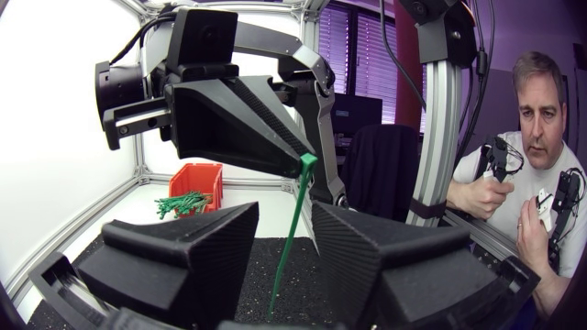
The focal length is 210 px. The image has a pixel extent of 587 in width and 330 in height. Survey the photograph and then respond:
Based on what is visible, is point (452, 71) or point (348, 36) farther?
point (348, 36)

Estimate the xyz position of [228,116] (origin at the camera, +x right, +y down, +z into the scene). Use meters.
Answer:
(-0.028, -0.016, 0.100)

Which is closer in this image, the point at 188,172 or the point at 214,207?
the point at 214,207

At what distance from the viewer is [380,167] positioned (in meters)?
1.071

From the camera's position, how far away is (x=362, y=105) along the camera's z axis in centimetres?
193.9

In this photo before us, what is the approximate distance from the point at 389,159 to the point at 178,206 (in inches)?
41.53

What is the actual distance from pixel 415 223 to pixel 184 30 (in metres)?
0.281

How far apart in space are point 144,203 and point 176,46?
698 mm

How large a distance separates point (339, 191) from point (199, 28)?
1.451 ft

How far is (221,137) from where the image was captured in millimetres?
124

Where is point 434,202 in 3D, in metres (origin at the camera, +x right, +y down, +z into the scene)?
(0.155, 0.055, 0.171)

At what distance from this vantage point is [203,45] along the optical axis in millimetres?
131

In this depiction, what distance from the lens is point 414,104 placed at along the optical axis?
203.9 centimetres

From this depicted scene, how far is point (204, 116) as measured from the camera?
0.122 meters

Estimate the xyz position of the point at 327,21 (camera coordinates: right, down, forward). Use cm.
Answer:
(57.5, -171.9, 237.2)

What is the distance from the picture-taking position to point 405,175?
3.570ft

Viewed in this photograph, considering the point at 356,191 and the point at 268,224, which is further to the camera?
the point at 356,191

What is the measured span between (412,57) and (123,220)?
9.148 feet

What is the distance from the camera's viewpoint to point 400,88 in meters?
2.145

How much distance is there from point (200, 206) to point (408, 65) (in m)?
2.510

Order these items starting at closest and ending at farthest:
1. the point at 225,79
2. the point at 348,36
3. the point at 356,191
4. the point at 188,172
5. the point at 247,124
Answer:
the point at 247,124 < the point at 225,79 < the point at 188,172 < the point at 356,191 < the point at 348,36

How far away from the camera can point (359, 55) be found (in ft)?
8.340

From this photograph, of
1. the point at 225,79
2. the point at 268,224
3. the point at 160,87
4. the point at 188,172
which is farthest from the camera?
the point at 188,172
